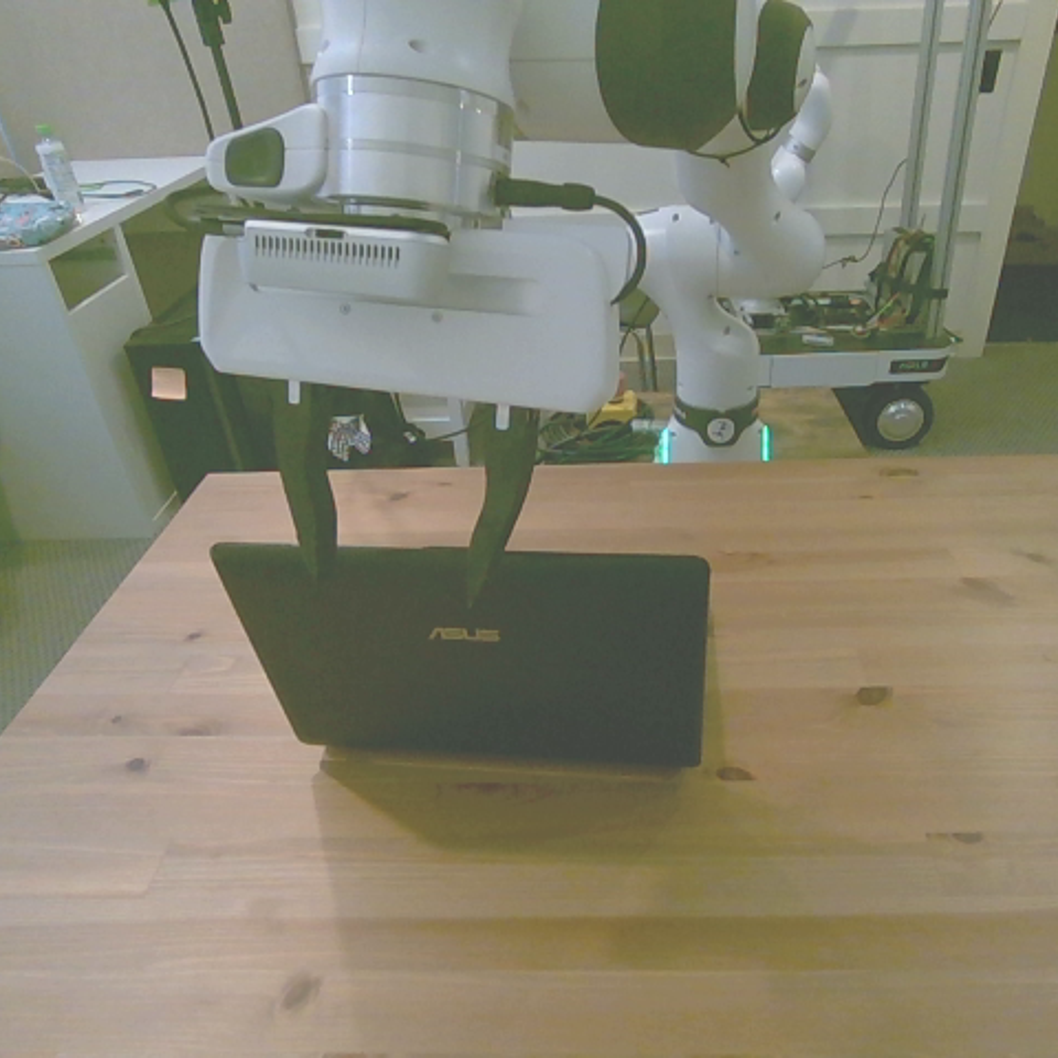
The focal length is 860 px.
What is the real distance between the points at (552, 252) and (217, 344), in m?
0.168
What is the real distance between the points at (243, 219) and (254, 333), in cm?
5.0
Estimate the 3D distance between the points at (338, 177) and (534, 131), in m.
0.129
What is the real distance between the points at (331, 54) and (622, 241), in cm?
13.5
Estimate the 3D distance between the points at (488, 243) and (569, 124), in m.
0.105
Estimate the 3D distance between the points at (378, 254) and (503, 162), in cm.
6.7
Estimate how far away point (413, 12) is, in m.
0.331
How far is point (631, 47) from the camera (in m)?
0.379
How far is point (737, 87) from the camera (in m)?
0.399
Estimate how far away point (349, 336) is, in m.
0.387
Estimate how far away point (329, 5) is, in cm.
34.1
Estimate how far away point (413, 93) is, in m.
0.335
